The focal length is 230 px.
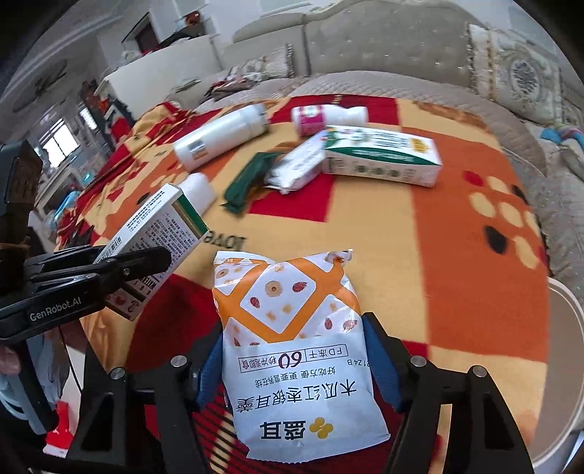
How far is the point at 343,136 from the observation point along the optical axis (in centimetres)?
21.8

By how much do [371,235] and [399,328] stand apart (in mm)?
90

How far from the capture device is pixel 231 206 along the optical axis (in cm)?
26.7

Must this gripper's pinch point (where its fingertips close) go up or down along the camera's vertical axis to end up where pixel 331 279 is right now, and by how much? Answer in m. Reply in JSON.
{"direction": "up", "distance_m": 0.027}

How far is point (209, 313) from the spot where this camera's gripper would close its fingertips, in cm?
10.4

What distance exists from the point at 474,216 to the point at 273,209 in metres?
0.229

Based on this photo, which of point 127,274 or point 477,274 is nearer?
point 127,274

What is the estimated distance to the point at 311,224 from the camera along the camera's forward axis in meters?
0.225

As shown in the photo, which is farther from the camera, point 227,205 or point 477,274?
point 227,205

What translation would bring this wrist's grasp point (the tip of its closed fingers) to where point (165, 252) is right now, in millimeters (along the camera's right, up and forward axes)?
(-88, 41, 6)

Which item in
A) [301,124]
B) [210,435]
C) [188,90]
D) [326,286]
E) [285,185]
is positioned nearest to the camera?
[326,286]

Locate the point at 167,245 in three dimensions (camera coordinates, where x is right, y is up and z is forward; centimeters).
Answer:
(-9.0, 0.9, 14.4)

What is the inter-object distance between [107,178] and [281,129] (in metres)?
0.625

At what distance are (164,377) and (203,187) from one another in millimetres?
253

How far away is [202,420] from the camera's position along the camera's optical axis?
0.141 metres

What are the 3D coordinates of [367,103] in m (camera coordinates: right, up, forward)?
(0.166, 0.348, 0.399)

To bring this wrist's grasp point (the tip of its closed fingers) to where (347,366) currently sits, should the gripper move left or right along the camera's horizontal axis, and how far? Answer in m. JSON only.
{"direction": "right", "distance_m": 0.022}

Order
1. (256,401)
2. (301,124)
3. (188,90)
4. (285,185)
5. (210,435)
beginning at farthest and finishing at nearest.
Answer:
1. (188,90)
2. (301,124)
3. (285,185)
4. (210,435)
5. (256,401)

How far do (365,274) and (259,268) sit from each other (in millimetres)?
107

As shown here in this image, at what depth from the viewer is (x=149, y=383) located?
6.0 cm

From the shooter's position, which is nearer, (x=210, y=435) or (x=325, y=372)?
(x=325, y=372)

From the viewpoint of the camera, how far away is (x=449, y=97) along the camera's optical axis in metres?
0.671

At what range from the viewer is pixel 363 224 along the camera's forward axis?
8.24 inches

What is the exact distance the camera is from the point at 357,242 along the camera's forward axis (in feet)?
0.656

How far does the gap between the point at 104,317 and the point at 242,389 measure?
0.280 meters

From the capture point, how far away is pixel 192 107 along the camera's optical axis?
1.385 meters

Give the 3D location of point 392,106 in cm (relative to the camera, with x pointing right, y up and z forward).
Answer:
(21.9, 33.5, 37.6)
